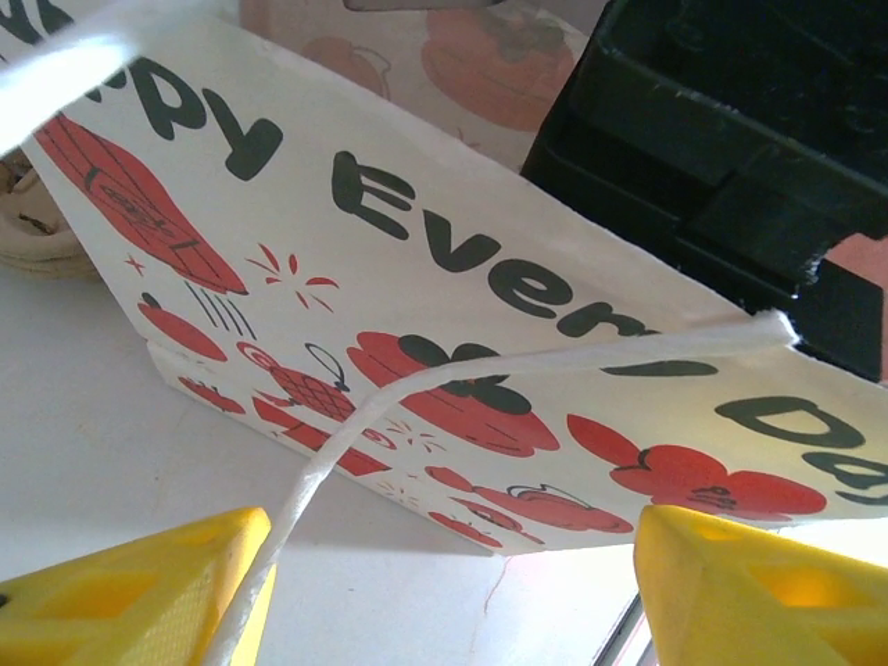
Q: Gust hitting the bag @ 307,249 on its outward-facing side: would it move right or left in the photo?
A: right
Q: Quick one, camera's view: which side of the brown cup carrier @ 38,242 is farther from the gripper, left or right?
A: left
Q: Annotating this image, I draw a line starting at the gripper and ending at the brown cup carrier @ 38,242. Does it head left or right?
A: left
